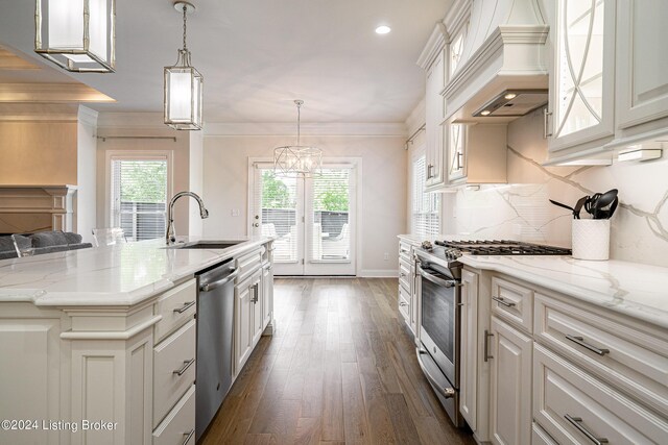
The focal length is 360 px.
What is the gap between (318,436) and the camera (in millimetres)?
1836

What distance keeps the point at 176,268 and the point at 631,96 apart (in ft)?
5.72

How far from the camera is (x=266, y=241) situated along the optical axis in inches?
128

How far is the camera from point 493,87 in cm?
191

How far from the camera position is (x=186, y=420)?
1508 mm

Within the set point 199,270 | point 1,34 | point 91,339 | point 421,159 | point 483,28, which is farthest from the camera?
point 421,159

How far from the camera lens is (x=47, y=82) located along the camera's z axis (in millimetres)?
5152

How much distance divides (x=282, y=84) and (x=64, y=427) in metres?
4.21

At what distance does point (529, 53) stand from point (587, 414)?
1545 millimetres

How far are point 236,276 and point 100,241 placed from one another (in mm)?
2216

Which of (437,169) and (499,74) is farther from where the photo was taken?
(437,169)

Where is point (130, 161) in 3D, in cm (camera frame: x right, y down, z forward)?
(-349, -106, 623)

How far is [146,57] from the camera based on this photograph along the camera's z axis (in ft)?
12.8

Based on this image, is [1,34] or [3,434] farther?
[1,34]

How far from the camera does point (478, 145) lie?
9.04ft

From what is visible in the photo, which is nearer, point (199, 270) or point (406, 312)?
point (199, 270)

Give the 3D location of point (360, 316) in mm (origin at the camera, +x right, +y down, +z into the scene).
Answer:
(295, 1042, 4020)

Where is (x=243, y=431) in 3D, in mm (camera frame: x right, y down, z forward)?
(-466, 1083, 1871)

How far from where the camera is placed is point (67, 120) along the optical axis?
5648 mm

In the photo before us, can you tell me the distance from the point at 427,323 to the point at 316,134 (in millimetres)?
4636

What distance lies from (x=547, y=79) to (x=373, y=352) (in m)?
2.24

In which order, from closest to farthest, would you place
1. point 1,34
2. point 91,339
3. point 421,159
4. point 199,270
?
1. point 91,339
2. point 199,270
3. point 1,34
4. point 421,159

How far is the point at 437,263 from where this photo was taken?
2.14m
